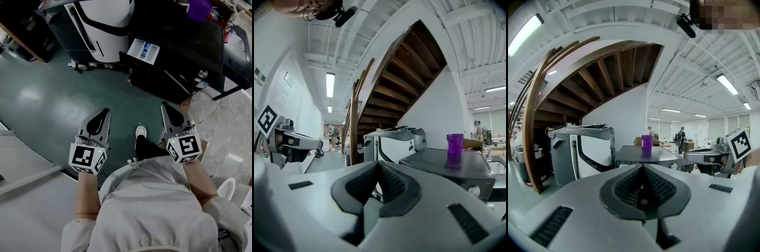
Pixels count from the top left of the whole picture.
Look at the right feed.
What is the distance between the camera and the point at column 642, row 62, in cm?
118.0 centimeters.

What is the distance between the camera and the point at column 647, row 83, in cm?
203.8 centimeters.

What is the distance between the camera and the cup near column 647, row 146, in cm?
92.2 centimeters.

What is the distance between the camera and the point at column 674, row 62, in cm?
103.0 centimeters.

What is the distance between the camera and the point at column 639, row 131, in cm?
200.7 centimeters.

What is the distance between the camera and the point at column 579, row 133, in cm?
62.7 centimeters.

